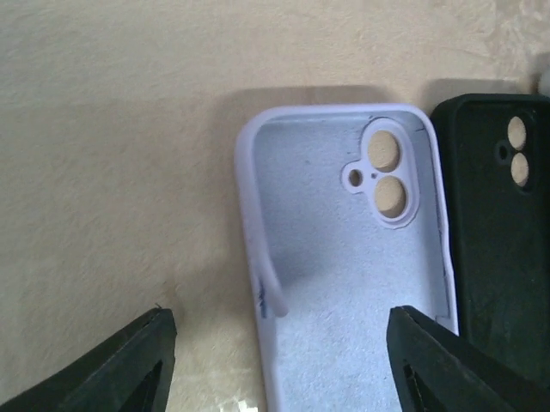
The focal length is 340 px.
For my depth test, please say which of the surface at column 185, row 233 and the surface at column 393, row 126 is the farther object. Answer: The surface at column 393, row 126.
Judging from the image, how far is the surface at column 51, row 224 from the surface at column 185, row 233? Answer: About 3.5cm.
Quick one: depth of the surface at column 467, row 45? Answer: About 14.8cm.
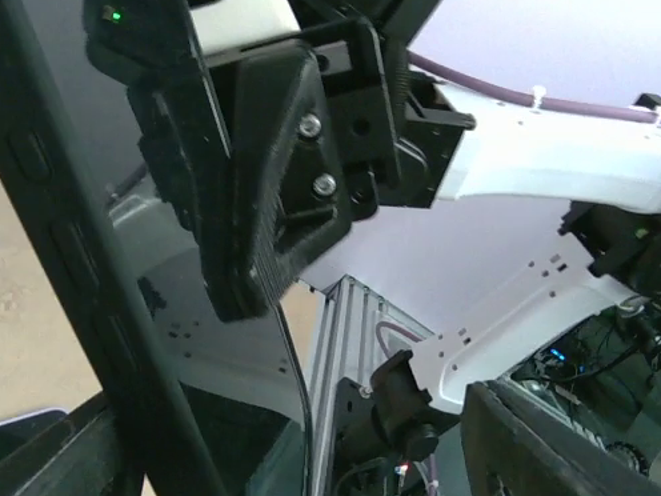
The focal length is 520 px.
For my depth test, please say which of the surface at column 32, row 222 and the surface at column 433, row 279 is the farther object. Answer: The surface at column 433, row 279.
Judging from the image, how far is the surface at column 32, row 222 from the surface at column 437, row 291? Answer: About 83.9cm.
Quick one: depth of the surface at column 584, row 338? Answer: About 333.2cm.
